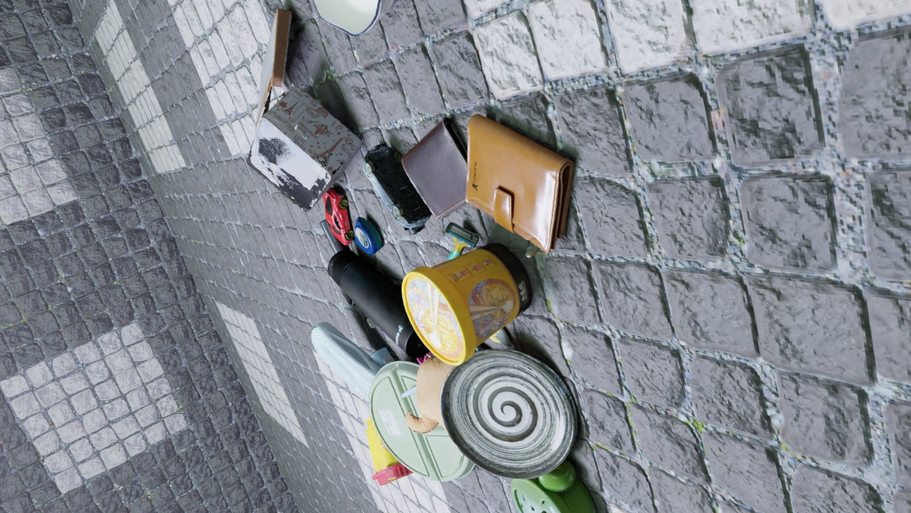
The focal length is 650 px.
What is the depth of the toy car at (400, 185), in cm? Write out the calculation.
Edge pixels: (374, 146), (419, 231)
True size across the line of sight: about 12.6 cm
Apparent size = sqrt((419 - 374)^2 + (231 - 146)^2) = 96 px
Distance = focal length * true size / apparent size = 650 * 12.6 / 96 = 85.3 cm
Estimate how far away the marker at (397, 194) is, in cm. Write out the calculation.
Edge pixels: (374, 146), (417, 232)
True size across the line of sight: about 13.2 cm
Apparent size = sqrt((417 - 374)^2 + (232 - 146)^2) = 96 px
Distance = focal length * true size / apparent size = 650 * 13.2 / 96 = 89.4 cm
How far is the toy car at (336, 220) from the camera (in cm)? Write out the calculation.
Edge pixels: (333, 187), (342, 245)
True size across the line of sight: about 9.9 cm
Apparent size = sqrt((342 - 333)^2 + (245 - 187)^2) = 59 px
Distance = focal length * true size / apparent size = 650 * 9.9 / 59 = 109.1 cm
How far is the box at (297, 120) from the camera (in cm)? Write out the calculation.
Edge pixels: (277, 10), (355, 154)
True size across the line of sight: about 24.8 cm
Apparent size = sqrt((355 - 277)^2 + (154 - 10)^2) = 164 px
Distance = focal length * true size / apparent size = 650 * 24.8 / 164 = 98.3 cm
